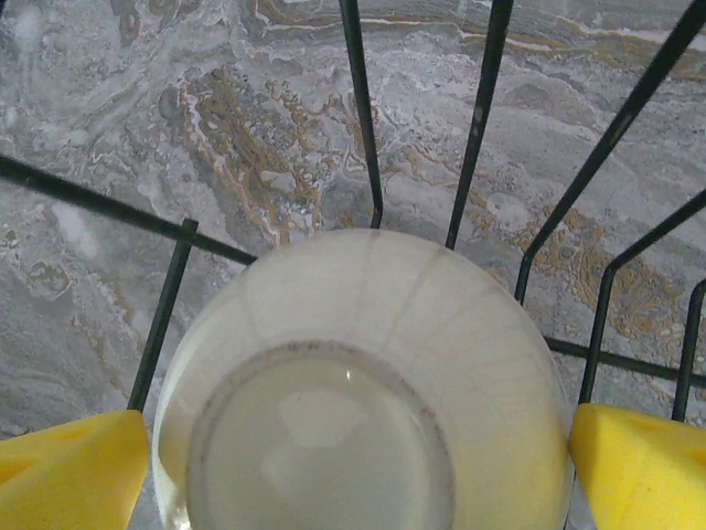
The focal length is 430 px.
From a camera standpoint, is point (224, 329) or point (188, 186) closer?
point (224, 329)

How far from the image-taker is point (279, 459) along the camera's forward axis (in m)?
0.076

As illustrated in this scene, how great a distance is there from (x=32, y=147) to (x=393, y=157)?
0.565 feet

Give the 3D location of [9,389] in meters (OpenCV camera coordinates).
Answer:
(-0.152, 0.055, 0.188)

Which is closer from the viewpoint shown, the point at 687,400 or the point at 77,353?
the point at 687,400

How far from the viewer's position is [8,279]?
0.642 feet

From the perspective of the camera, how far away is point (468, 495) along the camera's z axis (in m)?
0.073

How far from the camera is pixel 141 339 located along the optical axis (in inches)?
7.14

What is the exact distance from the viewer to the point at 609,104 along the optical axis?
165 mm

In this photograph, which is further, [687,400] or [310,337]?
[687,400]

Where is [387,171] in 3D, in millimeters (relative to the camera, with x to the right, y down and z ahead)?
(13, -38, 175)

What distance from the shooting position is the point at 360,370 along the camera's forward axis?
7.4cm

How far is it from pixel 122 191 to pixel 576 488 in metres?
0.217

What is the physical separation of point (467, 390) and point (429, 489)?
0.058ft

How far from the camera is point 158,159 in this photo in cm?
19.2

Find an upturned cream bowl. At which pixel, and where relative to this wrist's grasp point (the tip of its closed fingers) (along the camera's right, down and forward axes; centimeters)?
(354, 375), offset (-0.1, -1.6, -1.9)

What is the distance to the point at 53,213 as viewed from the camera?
197mm

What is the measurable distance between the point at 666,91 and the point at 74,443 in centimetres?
21.3
